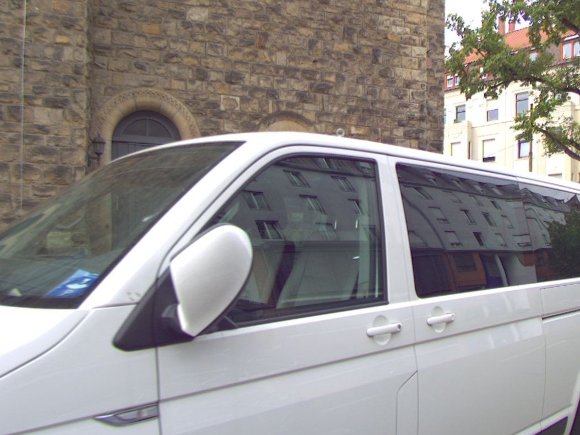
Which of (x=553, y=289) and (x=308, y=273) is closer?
(x=308, y=273)

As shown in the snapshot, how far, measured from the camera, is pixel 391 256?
221 centimetres

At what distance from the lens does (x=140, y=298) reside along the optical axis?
3249 mm

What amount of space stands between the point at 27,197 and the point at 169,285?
96cm

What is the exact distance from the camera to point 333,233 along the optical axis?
95.8 inches

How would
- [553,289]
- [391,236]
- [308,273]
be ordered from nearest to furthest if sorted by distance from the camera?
[391,236]
[308,273]
[553,289]

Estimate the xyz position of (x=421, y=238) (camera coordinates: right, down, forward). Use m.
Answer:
(0.56, 0.09, 2.29)

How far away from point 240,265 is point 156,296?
1.81ft

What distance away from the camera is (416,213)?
2356 mm

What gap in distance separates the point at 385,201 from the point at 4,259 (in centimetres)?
139

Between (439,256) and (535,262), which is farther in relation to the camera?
(535,262)

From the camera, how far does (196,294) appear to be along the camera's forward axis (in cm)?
334

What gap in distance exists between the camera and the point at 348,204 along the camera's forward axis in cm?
229

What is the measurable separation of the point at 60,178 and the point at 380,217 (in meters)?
1.67

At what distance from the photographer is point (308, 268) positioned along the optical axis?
101 inches

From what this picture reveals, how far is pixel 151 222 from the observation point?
5.21 ft

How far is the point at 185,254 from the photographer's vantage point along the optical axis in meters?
3.36

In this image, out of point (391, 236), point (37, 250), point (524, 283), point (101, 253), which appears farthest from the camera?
point (524, 283)

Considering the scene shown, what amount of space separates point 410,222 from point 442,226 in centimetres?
14

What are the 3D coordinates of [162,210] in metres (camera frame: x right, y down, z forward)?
(-0.37, -0.02, 1.63)

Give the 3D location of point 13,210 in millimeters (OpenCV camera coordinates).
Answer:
(-1384, -33, 2847)

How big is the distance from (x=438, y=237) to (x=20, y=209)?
191 centimetres

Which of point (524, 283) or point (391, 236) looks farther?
point (524, 283)
